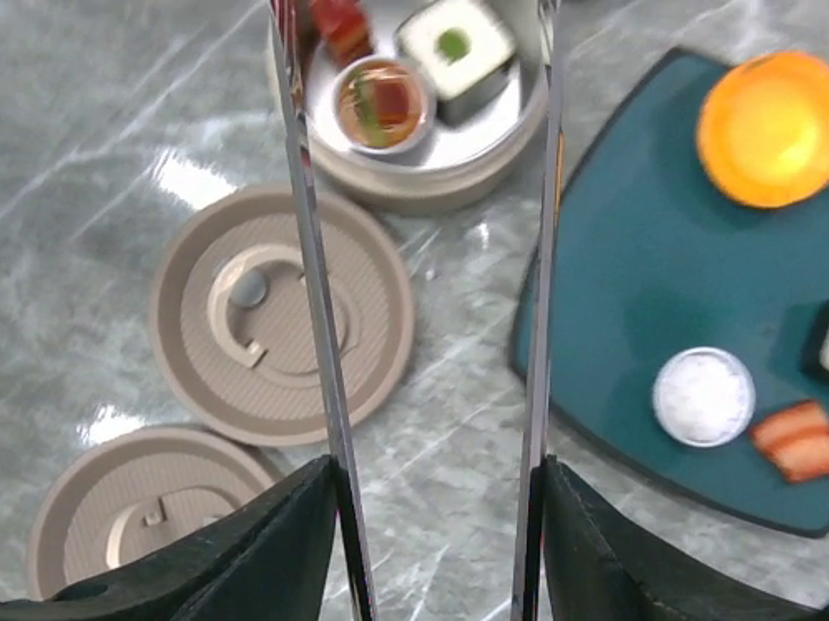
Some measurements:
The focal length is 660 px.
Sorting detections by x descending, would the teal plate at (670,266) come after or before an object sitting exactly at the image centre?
before
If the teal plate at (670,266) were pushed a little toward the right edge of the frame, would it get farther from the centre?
yes
